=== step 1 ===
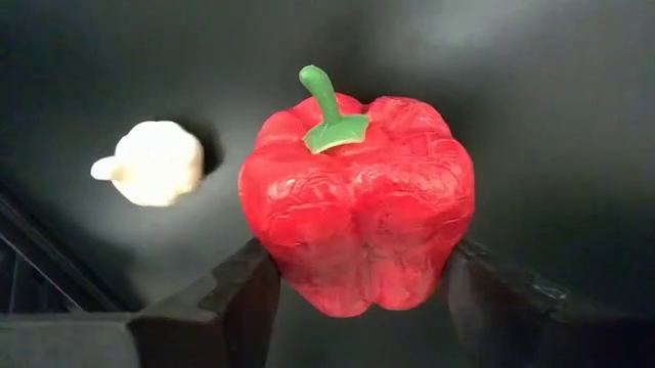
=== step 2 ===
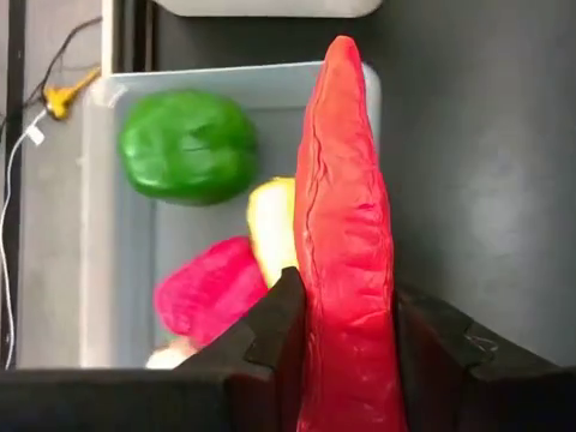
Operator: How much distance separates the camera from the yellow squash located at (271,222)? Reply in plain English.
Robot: Close to 218 mm.
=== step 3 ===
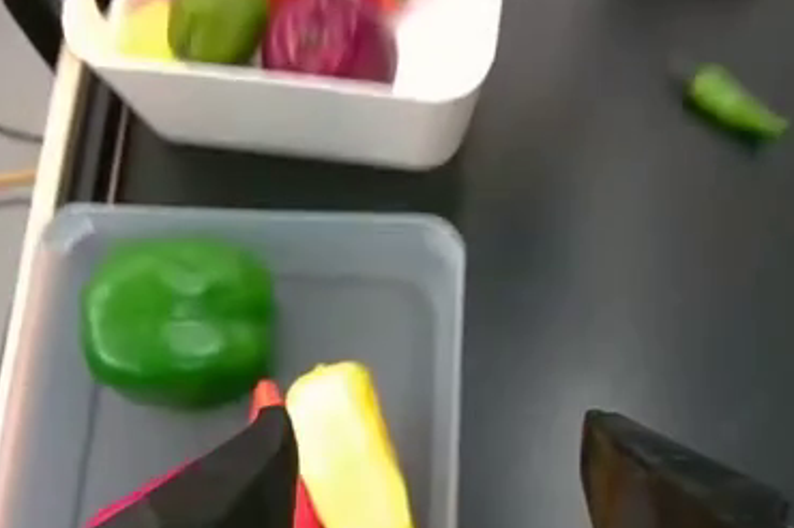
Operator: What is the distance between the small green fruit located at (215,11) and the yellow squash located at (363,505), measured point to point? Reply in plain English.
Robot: Best guess: 220 mm.
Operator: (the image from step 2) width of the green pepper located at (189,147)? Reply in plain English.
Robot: Approximately 85 mm.
